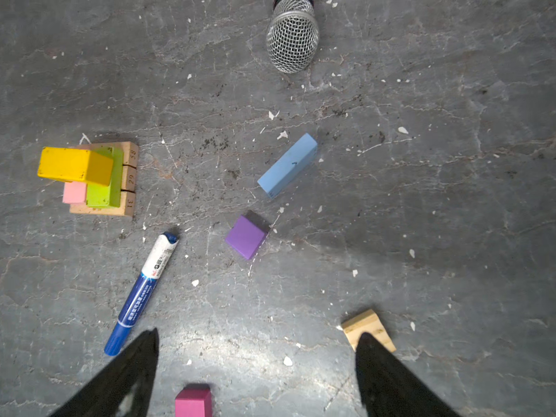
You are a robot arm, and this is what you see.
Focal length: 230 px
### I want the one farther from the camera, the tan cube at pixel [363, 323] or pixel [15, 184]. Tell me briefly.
The farther one is pixel [15, 184].

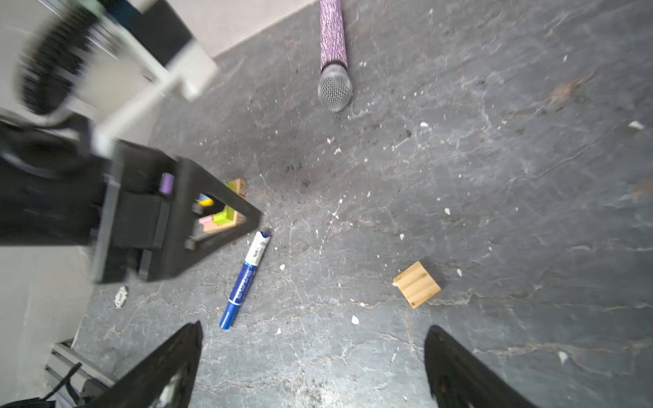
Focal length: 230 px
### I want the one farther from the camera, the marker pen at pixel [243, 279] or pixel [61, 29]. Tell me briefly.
The farther one is the marker pen at pixel [243, 279].

